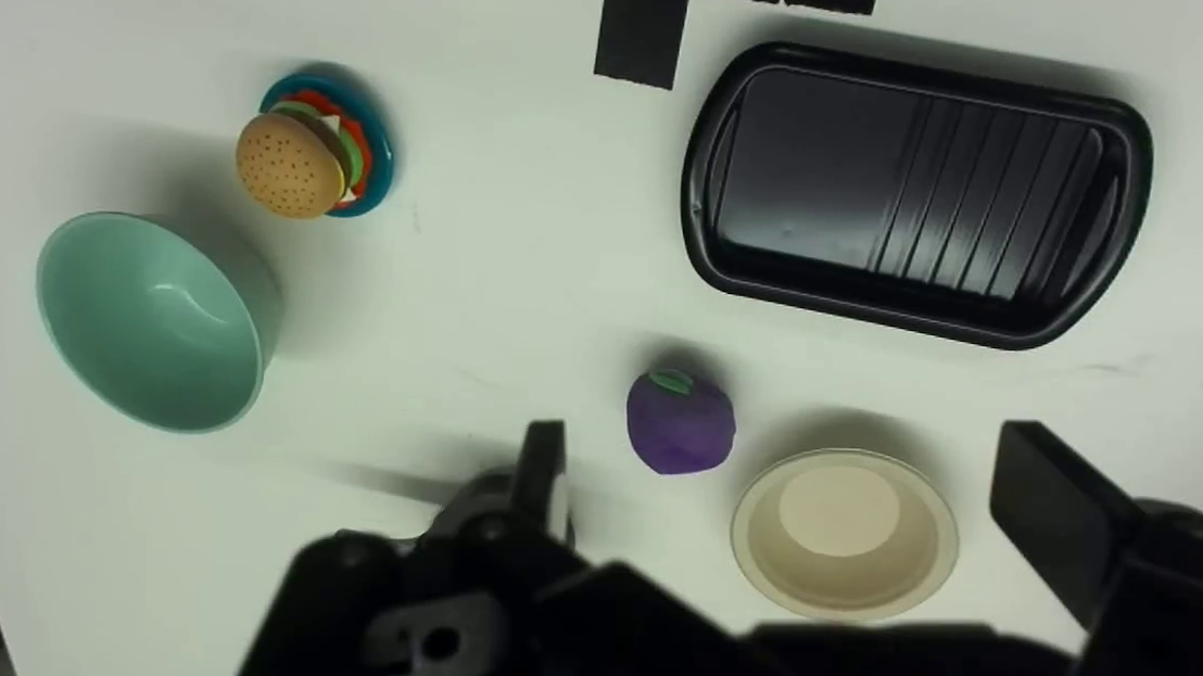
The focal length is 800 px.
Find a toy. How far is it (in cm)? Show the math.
Location: (682, 421)
Edges: (674, 365), (686, 473)
Apparent size = sqrt((686 - 674)^2 + (473 - 365)^2) = 109 px
Physical size: about 7.4 cm
Depth = focal length * physical size / apparent size = 800 * 7.4 / 109 = 54.3 cm
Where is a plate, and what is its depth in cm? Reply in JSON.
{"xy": [844, 532], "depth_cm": 61.2}
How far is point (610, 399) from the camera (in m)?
0.604
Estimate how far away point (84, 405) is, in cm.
71.5
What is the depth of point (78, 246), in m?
0.555
